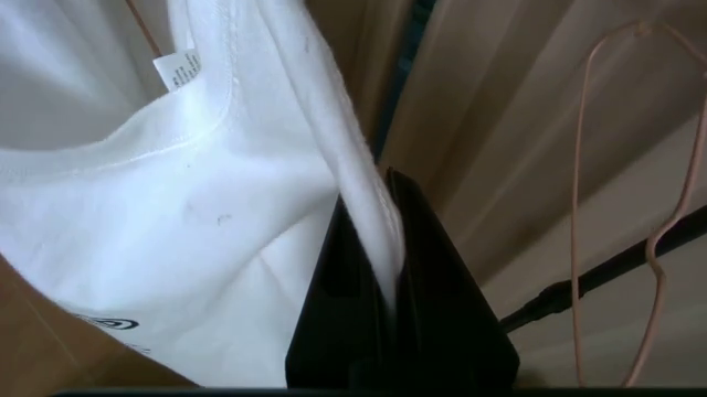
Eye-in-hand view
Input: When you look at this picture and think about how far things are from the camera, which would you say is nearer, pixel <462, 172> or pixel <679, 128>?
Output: Pixel <679, 128> is the nearer one.
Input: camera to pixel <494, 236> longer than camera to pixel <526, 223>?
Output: Yes
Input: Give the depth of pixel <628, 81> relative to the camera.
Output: I'd estimate 46.0 centimetres.
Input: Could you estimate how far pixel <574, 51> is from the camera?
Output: The camera is 47.2 centimetres from pixel <574, 51>.
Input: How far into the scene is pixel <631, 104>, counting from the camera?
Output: 46.9 centimetres.
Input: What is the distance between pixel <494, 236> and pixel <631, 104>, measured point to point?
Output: Roughly 42.9 centimetres.
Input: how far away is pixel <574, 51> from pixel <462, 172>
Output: 32.5 centimetres or so.
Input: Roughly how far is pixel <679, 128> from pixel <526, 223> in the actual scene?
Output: Roughly 32.5 centimetres in a straight line.
